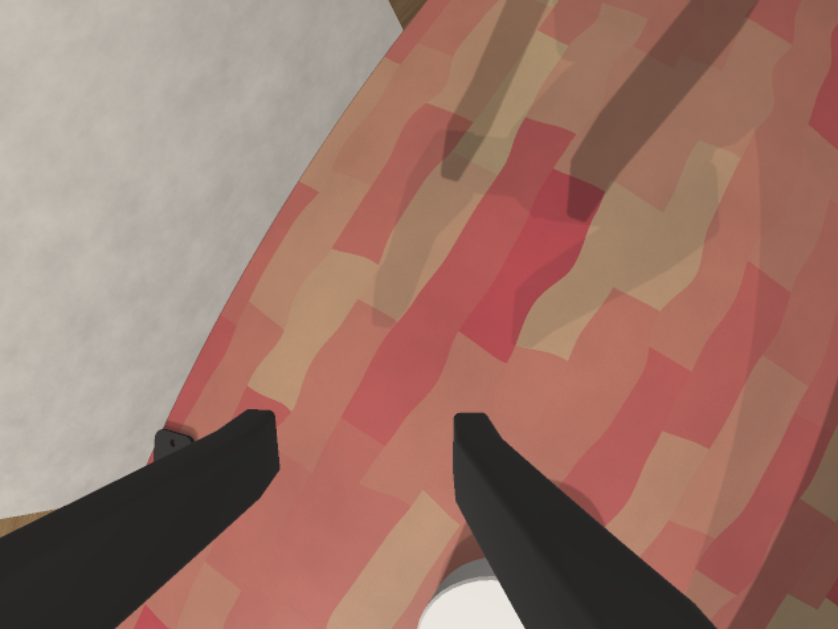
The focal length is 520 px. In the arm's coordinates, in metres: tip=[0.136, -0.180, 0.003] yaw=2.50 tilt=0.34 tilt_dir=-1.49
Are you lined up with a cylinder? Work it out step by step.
Cylinder: pixel (470, 605)
Going straight down, the gripper lands at: (426, 424)
Offset right in the image ≈ 0.022 m
Offset up in the image ≈ -0.068 m
Image right, in the arm's axes = (cos(yaw), sin(yaw)) = (cos(2.50), sin(2.50)) = (-0.801, 0.598)
Image up, in the arm's axes = (-sin(yaw), cos(yaw)) = (-0.598, -0.801)
Move = offset right * image right + offset up * image up = 0.022 * (-0.801, 0.598) + (-0.068) * (-0.598, -0.801) = (0.023, 0.068) m
New position = tip + move = (0.136, -0.180) + (0.023, 0.068) = (0.159, -0.112) m
Length of the move = sqrt(0.023^2 + 0.068^2) = 0.072 m
Lined up (within 0.02 m)? 0.072 >= 0.02, so no
